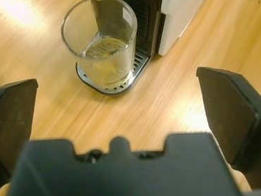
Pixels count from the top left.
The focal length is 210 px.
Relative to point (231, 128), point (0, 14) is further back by 24.3 cm.
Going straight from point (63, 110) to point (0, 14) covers 21.0 cm.
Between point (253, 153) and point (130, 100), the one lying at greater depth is point (130, 100).
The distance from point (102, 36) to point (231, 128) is 21.3 cm.
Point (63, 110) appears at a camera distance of 27.9 cm.
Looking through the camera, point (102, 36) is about 26.5 cm away.
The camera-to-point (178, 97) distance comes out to 28.2 cm.
